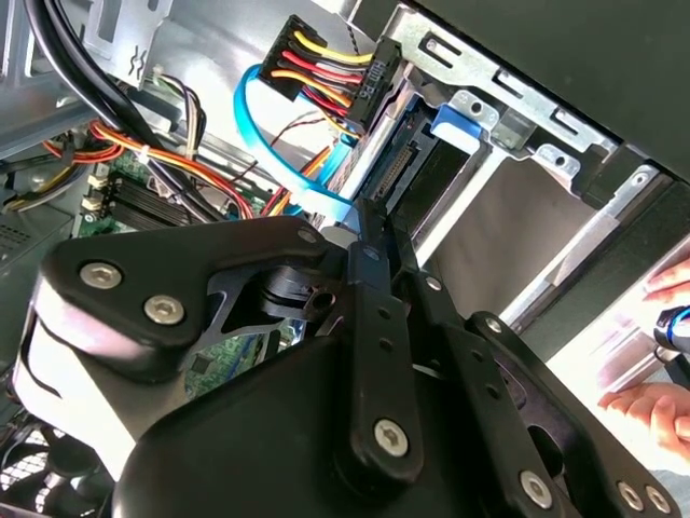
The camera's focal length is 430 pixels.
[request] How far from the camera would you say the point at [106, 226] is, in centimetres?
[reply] Depth: 33.1 centimetres.
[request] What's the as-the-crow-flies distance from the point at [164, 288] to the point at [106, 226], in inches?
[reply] I get 11.8 inches.
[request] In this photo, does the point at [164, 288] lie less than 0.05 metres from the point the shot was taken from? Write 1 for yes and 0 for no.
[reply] 0
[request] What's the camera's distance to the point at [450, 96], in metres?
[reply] I'd say 0.138 metres.
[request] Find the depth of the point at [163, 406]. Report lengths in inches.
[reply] Close to 2.8 inches.
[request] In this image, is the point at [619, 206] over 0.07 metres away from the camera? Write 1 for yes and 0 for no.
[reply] 1
